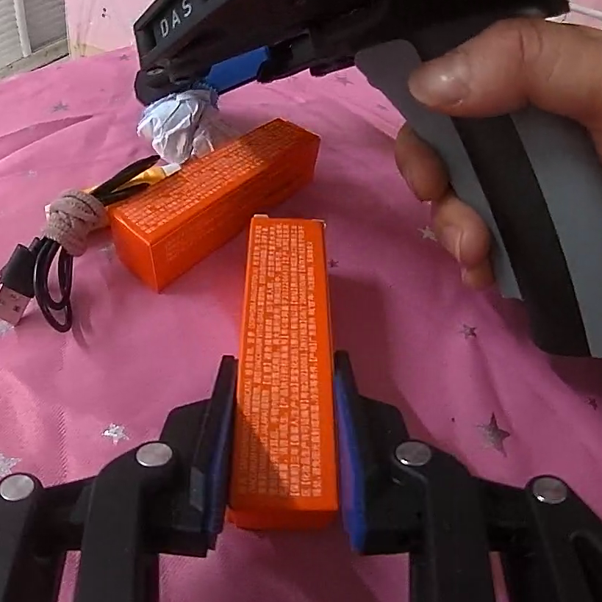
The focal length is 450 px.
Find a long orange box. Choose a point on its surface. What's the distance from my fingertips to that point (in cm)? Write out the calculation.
Where the fingertips would meet: pixel (282, 376), depth ~ 13.1 cm
Long orange box: pixel (287, 339), depth ~ 11.6 cm
Ahead = object depth - fingertip depth = 11.6 - 13.1 = -1.5 cm
Right of the fingertips ~ 0.1 cm
Down from the fingertips ~ -1.4 cm
Distance = sqrt(ahead**2 + right**2 + down**2) = sqrt((-1.5)**2 + 0.1**2 + (-1.4)**2) = 2.1 cm
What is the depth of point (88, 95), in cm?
24.6
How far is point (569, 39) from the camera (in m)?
0.080
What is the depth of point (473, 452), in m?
0.118
